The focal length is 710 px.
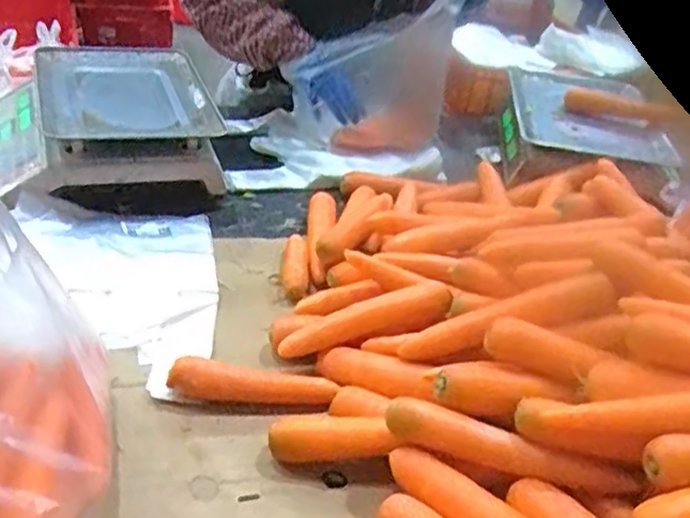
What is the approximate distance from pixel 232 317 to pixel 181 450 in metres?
0.19

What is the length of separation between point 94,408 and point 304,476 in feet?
0.62

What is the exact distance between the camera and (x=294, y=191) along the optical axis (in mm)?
1040

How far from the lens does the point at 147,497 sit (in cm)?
58.3

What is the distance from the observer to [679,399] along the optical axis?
1.782 feet

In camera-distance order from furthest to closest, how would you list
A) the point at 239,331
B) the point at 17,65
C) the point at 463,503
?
the point at 17,65, the point at 239,331, the point at 463,503

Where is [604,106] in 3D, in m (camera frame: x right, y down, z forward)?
(0.416, -0.244, 1.166)

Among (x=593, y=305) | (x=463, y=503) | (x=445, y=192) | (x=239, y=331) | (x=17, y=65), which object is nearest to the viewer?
(x=463, y=503)

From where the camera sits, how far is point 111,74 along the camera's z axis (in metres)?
1.02

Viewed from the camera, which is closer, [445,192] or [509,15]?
[445,192]

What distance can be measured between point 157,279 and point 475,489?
1.379 ft

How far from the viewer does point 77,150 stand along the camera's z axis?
865 millimetres

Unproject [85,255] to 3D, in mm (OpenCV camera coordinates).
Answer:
(-311, -4, 835)

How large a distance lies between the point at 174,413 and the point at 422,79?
2.330 ft

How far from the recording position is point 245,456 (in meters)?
0.62

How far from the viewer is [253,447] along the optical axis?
2.077 ft

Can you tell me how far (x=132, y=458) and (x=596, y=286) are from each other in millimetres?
439

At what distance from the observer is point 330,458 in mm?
628

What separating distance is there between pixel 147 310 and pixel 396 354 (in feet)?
0.89

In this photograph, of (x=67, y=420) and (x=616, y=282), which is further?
(x=616, y=282)

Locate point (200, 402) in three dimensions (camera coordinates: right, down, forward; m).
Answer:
(-0.135, 0.134, 0.658)

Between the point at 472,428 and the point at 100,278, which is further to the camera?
the point at 100,278

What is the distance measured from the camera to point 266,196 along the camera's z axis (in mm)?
1005
